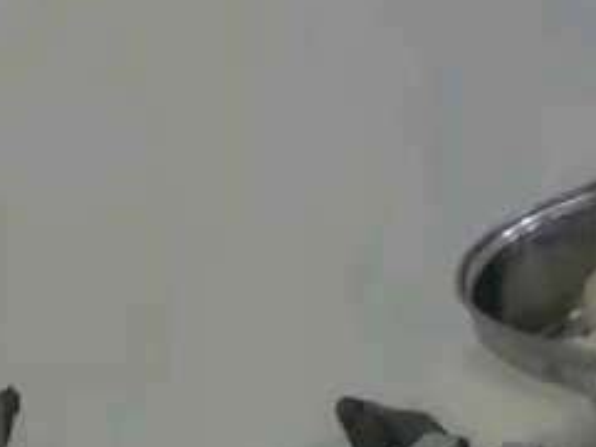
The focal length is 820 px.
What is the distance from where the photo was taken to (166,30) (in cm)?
66.6

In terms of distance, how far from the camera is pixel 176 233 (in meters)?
0.697

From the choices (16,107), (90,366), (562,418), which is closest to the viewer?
(562,418)

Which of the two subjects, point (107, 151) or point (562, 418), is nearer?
point (562, 418)

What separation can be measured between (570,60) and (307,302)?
29.3 cm

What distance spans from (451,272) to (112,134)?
314mm

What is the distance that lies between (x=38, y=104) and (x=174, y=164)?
126 millimetres

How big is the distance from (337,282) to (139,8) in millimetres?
288

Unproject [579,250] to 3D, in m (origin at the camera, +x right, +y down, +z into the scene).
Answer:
(0.165, 0.016, 0.526)

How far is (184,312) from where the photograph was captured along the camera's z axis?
2.331ft

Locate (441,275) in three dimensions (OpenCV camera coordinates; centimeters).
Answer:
(11.9, 4.4, 73.5)

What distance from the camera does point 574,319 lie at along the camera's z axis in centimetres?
51.3

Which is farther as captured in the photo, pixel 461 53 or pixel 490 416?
pixel 461 53

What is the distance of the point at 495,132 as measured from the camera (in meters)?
0.715

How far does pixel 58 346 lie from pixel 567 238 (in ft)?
1.389

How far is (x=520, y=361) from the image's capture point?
0.382 meters

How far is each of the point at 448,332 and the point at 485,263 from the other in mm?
273

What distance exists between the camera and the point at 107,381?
2.336 feet

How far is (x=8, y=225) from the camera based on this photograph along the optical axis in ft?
2.222

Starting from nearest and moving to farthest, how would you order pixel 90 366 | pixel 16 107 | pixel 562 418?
pixel 562 418, pixel 16 107, pixel 90 366

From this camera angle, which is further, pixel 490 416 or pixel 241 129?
pixel 241 129

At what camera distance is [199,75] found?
676 millimetres

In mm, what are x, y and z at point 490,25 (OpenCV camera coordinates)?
(153, -161, 698)
